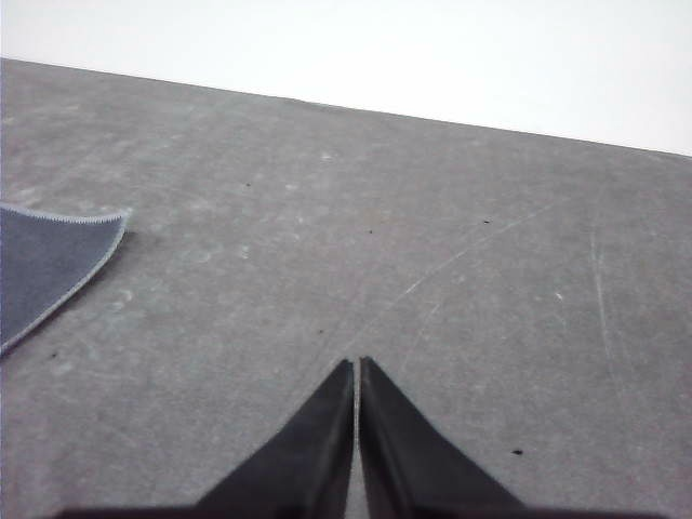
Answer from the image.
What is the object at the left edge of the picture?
A dark blue-grey cloth with light edging.
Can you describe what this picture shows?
A scuffed grey surface with a dark blue-grey piece of fabric at its left side, a plain white background behind it, and dark gripper fingers at the bottom.
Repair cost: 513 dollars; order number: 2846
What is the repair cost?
The repair cost is 513 dollars.
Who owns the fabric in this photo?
Can't tell from the photo.
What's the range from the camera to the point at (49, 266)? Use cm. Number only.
32.8
